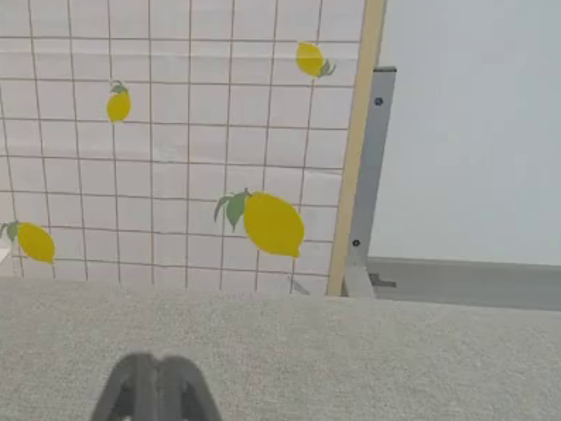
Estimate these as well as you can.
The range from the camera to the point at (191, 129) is 911mm.
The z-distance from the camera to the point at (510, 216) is 1151mm.
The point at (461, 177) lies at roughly 1127mm from the camera.
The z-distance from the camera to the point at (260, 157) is 925mm.
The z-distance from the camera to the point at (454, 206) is 1144mm.
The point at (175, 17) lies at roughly 862mm from the camera.
